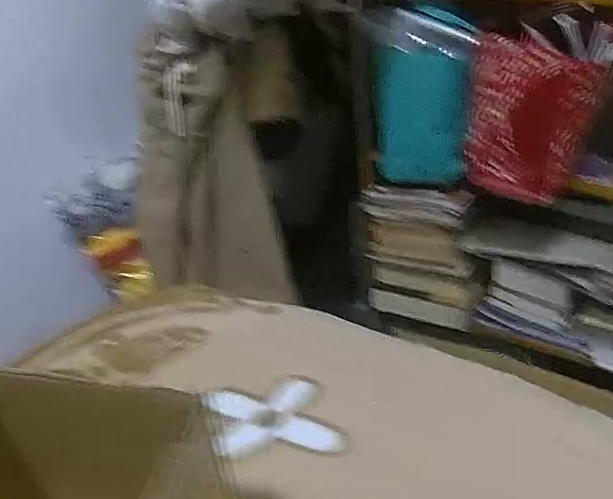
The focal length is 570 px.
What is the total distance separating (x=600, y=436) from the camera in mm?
322

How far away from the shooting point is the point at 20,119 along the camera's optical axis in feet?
3.647

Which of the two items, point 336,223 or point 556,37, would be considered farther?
point 336,223

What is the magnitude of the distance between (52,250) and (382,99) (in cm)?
78.5

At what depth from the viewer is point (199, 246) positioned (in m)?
1.174

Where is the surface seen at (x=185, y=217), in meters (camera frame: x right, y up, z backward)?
(-0.243, 0.072, -1.139)

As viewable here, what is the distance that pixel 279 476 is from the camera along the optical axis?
31.3 centimetres

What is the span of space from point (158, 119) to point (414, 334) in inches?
26.84

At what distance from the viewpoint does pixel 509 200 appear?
1.005 metres

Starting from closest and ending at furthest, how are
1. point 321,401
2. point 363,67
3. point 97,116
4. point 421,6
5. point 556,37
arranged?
point 321,401 < point 556,37 < point 421,6 < point 363,67 < point 97,116

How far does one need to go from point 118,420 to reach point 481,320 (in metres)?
0.907

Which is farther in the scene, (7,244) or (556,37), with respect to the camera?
(7,244)

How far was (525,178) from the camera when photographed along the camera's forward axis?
830 mm

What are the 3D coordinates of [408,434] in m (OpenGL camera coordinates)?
(0.065, -0.116, -0.340)

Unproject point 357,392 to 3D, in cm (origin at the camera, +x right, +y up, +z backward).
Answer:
(3.6, -10.0, -38.5)

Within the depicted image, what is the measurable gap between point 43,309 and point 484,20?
3.577ft

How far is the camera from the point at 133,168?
1226mm

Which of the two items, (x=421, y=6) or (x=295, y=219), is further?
(x=295, y=219)

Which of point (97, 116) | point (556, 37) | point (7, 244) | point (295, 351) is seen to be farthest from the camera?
point (97, 116)

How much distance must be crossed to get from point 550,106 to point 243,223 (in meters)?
0.632

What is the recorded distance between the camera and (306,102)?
1167 mm

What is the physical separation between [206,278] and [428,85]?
0.608m

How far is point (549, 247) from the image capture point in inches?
37.21
